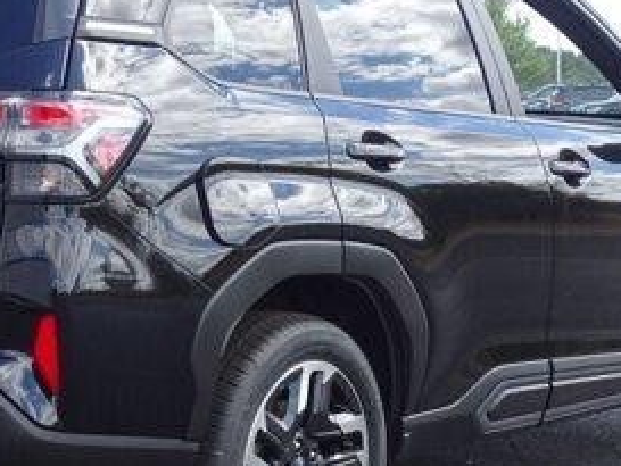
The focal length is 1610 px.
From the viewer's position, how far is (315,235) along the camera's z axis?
13.0 feet

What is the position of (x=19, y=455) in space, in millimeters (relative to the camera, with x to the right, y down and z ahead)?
(-621, 478, 3422)

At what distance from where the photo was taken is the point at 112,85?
3.57 meters

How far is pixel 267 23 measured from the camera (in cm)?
415

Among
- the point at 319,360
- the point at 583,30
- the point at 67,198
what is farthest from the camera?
the point at 583,30

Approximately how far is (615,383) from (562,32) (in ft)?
4.12

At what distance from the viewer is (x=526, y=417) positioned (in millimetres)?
4949

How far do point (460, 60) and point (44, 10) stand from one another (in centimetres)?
165

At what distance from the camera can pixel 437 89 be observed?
15.4ft

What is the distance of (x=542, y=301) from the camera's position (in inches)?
194

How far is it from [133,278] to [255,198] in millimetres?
439

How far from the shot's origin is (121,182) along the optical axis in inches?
138

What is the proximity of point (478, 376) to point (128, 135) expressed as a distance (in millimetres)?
1578

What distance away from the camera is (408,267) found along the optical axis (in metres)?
4.30

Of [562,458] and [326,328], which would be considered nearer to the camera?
[326,328]

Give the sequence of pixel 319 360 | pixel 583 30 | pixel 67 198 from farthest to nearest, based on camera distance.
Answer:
1. pixel 583 30
2. pixel 319 360
3. pixel 67 198

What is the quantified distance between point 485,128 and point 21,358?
5.97 ft

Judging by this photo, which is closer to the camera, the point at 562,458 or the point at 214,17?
the point at 214,17

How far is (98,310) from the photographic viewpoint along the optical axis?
3472 millimetres

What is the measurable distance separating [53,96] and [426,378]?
150 cm

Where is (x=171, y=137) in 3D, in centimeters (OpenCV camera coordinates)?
(-31, -22, 365)

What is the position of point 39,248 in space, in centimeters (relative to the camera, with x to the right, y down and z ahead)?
(-57, 3, 340)
